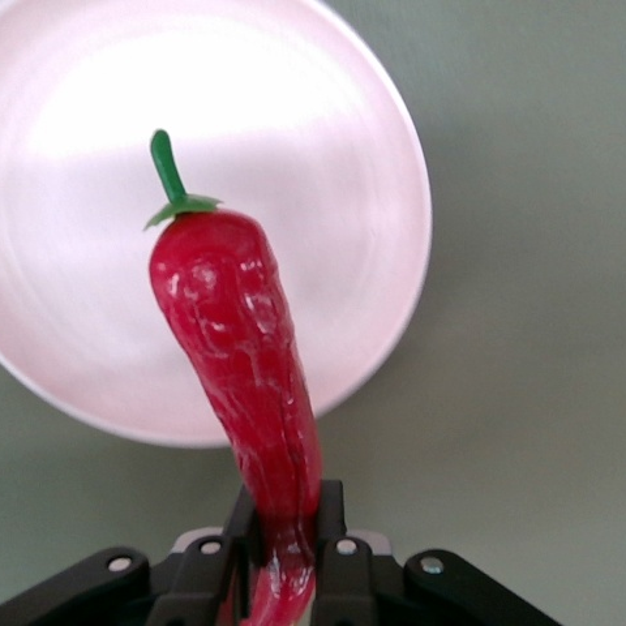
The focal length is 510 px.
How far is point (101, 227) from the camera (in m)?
0.215
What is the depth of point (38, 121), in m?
0.196
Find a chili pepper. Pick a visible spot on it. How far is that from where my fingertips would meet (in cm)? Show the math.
Where the fingertips would meet: at (290, 509), depth ≈ 16.4 cm
Chili pepper: at (215, 283), depth ≈ 10.8 cm
Forward = object depth − fingertip depth = 10.8 − 16.4 = -5.6 cm
Right of the fingertips ≈ -1.2 cm
Down from the fingertips ≈ -7.0 cm
Total distance = √(forward² + right² + down²) = √((-5.6)² + (-1.2)² + (-7.0)²) = 9.0 cm
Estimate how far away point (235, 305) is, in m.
0.110
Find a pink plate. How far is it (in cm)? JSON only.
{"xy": [284, 116], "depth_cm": 20.4}
